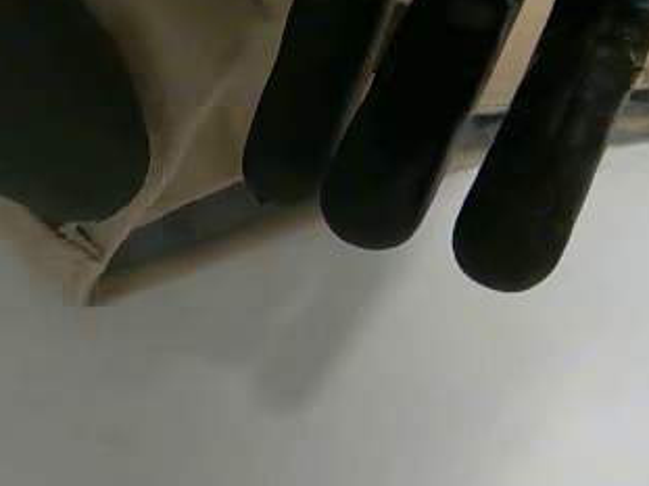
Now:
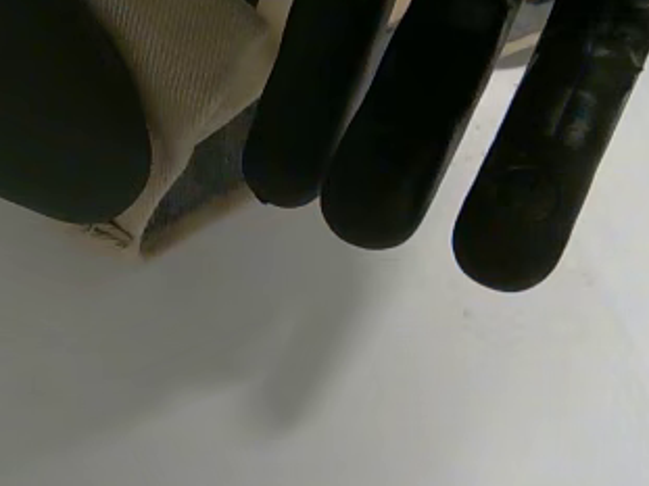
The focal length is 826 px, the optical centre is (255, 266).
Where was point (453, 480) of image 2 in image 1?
[552, 423]
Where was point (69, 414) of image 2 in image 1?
[206, 333]
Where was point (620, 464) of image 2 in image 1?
out of view
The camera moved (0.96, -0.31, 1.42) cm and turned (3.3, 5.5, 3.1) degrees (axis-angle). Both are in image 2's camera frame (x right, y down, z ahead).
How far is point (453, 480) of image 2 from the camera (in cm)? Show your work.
Match in image 1: (552, 423)
Lens distortion: small
With the camera's turn undone = (552, 423) rotated by (-3.3, -5.5, -3.1) degrees = (477, 453)
Shift in y = 453 − 480 = -27 px
Pixels from centre = 453 − 266 = 187 px
Depth = (focal length × move down − pixels from centre × move ahead) / shift = (826 × (-0.31) − 187 × 1.42) / (-27) = (-256.06 − 265.54) / (-27) = -521.6 / (-27) = 19.3 cm
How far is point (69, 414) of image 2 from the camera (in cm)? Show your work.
Match in image 1: (206, 333)
Lens distortion: small
With the camera's turn undone = (206, 333) rotated by (-3.3, -5.5, -3.1) degrees = (130, 387)
Shift in x = 130 − 69 = 61 px
Pixels from centre = 130 − 255 = -125 px
Depth = (focal length × move right − pixels from centre × move ahead) / shift = (826 × 0.96 − (-125) × 1.42) / 61 = (792.96 − (-177.5)) / 61 = 970.46 / 61 = 15.9 cm
